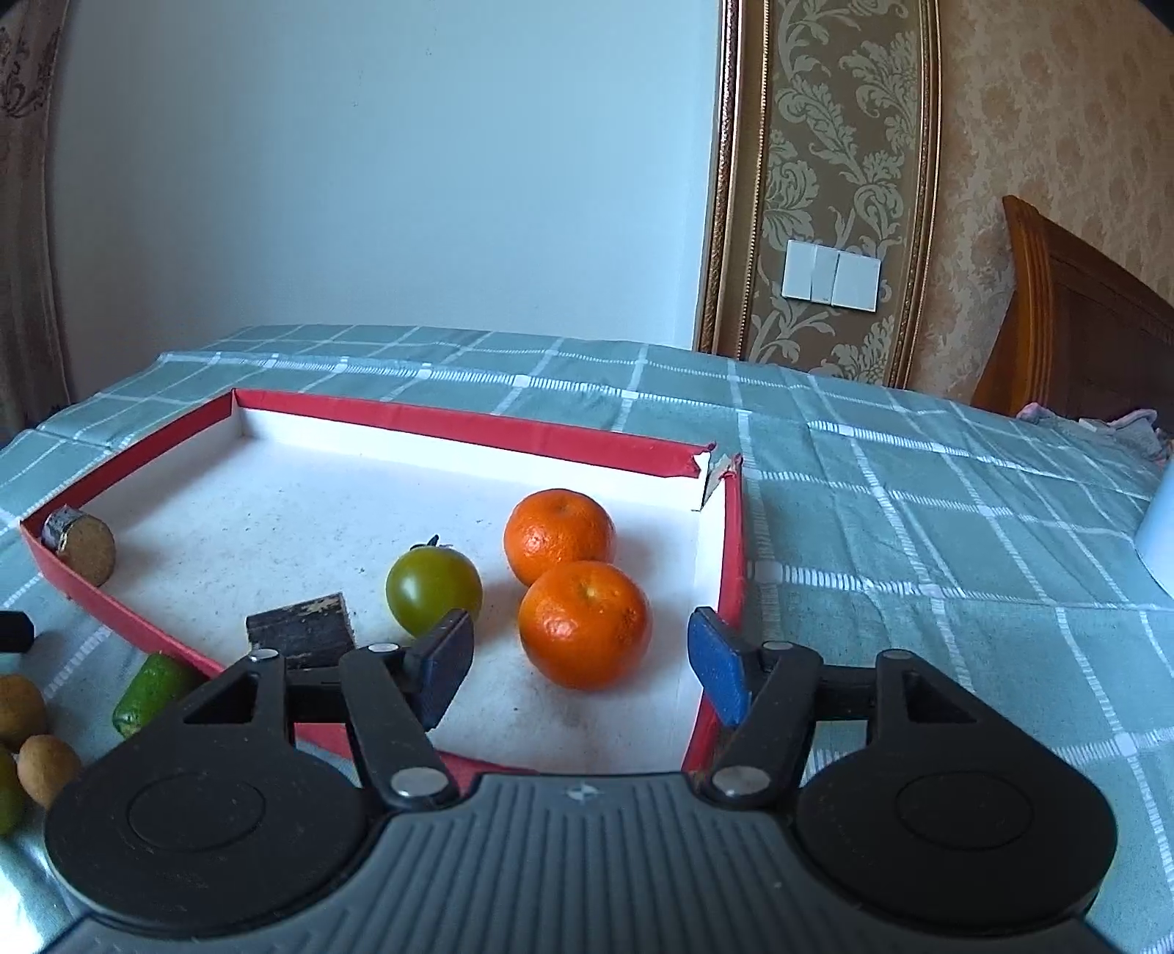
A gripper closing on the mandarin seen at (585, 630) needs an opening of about 42 mm.
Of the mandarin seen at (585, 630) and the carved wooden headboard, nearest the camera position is the mandarin.
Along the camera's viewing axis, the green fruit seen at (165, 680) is 124 mm out.
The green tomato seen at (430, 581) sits 181 mm from the camera.
